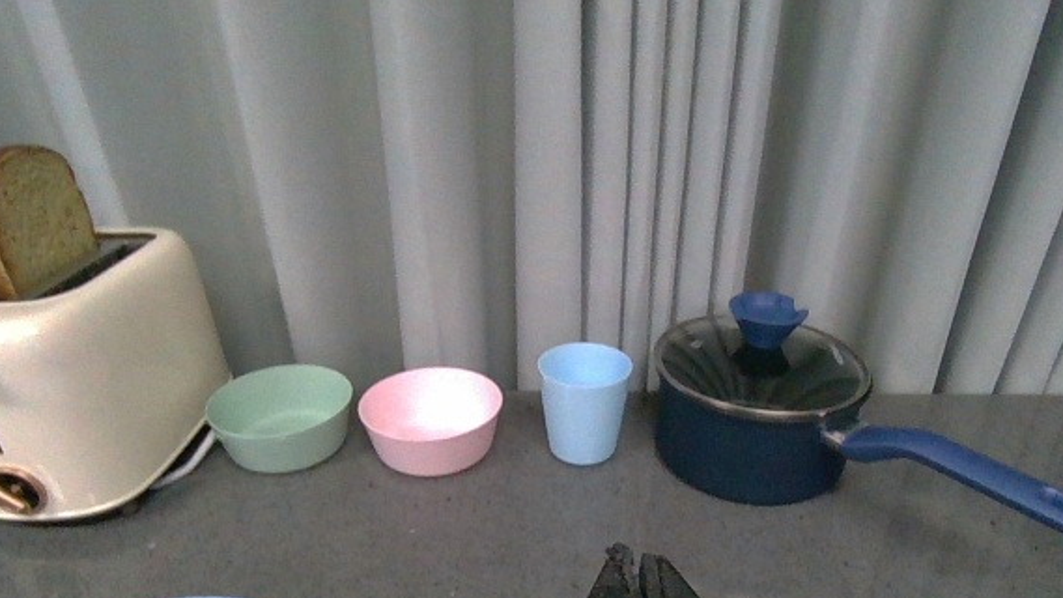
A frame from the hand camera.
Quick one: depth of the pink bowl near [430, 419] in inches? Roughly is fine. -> 26 inches.
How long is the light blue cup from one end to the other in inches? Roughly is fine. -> 4 inches.
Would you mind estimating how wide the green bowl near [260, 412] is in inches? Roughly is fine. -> 4 inches.
